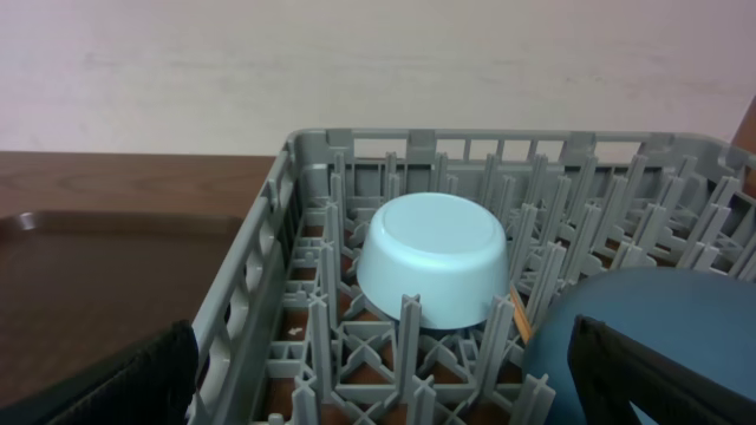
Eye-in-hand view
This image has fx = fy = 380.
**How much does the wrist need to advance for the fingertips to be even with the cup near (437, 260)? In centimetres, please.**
Around 13.6 centimetres to go.

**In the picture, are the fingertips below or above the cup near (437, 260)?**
In the picture, the fingertips are below the cup near (437, 260).

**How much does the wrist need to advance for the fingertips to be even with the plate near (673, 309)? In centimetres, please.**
Around 9.4 centimetres to go.

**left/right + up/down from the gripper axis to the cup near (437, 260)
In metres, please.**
It's 0.039 metres right and 0.058 metres down.

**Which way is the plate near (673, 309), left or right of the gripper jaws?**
From what I can see, right.

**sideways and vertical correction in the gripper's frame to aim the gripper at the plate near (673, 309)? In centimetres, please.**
You'd move 16.2 centimetres right and 6.3 centimetres down.

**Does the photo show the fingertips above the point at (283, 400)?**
Yes.

